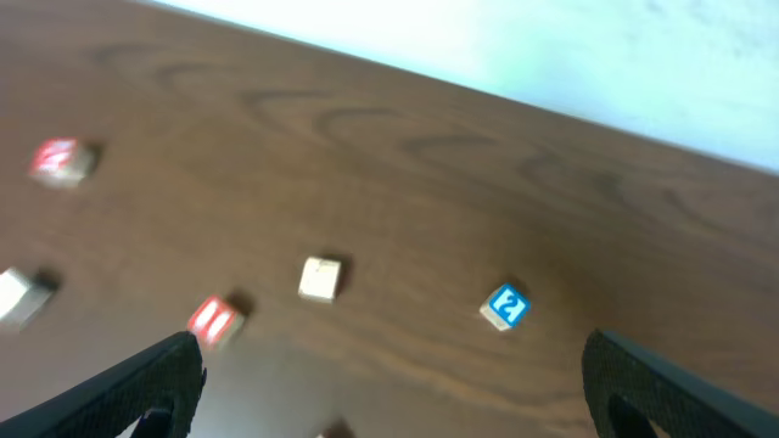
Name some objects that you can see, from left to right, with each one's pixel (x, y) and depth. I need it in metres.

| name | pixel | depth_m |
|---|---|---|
| red cube | [63, 162] | 0.388 |
| red cube | [216, 321] | 0.338 |
| white cube | [319, 280] | 0.359 |
| blue number cube | [506, 305] | 0.358 |

